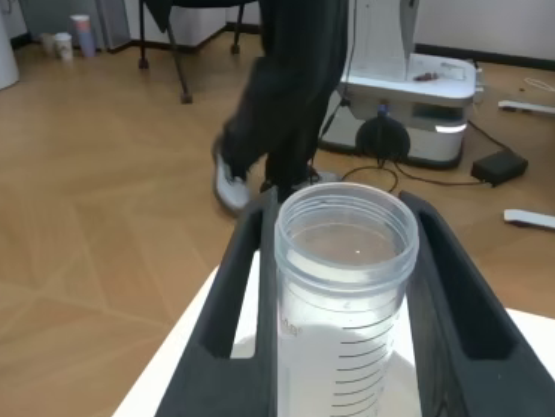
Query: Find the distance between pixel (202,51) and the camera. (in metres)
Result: 2.87 metres
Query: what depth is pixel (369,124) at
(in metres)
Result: 1.76 metres
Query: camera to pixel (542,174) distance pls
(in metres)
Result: 1.78 metres
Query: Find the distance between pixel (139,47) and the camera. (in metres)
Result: 2.90 metres
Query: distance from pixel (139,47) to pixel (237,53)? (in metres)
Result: 0.58 metres
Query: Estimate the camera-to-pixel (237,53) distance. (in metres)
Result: 2.86 metres
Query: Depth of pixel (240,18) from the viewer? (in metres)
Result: 2.86 metres
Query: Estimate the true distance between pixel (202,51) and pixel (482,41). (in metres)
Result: 1.66 metres
